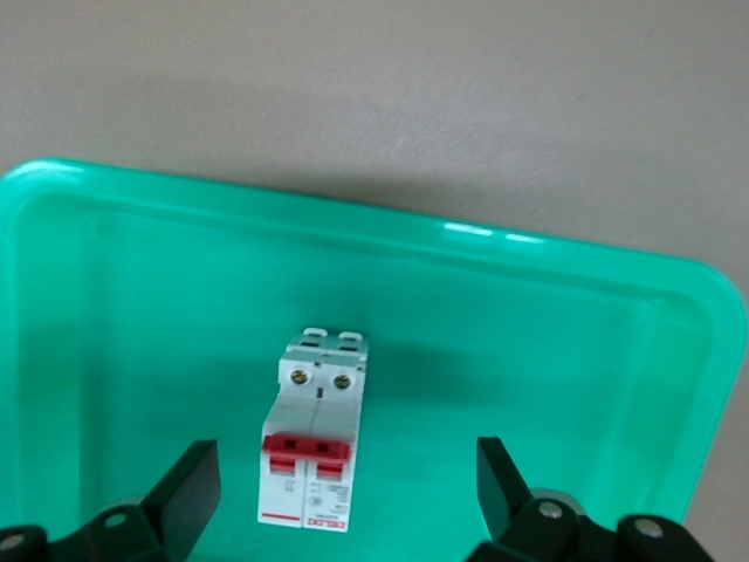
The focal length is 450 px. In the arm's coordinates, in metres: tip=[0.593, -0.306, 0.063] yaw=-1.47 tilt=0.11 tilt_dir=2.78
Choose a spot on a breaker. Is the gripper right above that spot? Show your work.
Breaker: at (313, 429)
Spot straight below the gripper: (347, 445)
Error right in the image ≈ -0.014 m
Error up in the image ≈ 0.003 m
Image right, in the arm's axes = (cos(yaw), sin(yaw)) = (cos(-1.47), sin(-1.47)) = (0.101, -0.995)
Image up, in the arm's axes = (-sin(yaw), cos(yaw)) = (0.995, 0.101)
Move = error right × image right + error up × image up = -0.014 × (0.101, -0.995) + 0.003 × (0.995, 0.101) = (0.002, 0.014) m
Goal = tip + move = (0.593, -0.306) + (0.002, 0.014) = (0.595, -0.292) m
Distance to move = √(0.002² + 0.014²) = 0.014 m
Lined up (within 0.02 m)? 0.014 < 0.02, so yes
